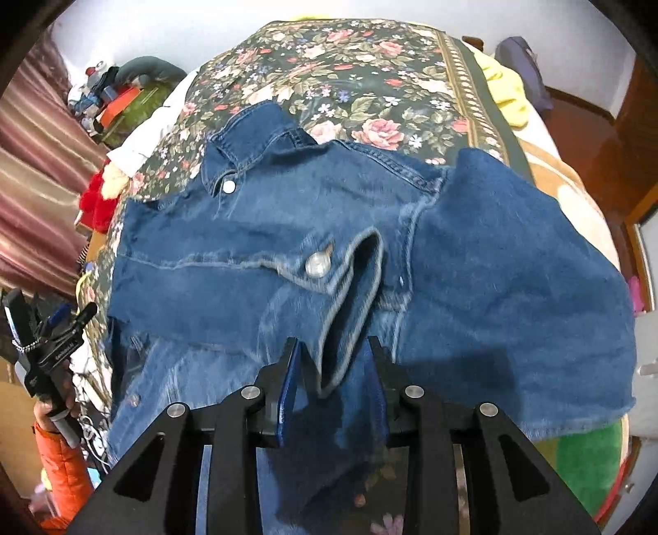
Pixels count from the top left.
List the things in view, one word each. Jacket, bedspread, curtain, gripper, wall, floor
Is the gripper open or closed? It's open
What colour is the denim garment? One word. Blue
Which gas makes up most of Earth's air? Nitrogen gas
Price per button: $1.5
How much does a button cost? $1.5 per button
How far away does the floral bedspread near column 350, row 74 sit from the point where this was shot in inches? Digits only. 10.7
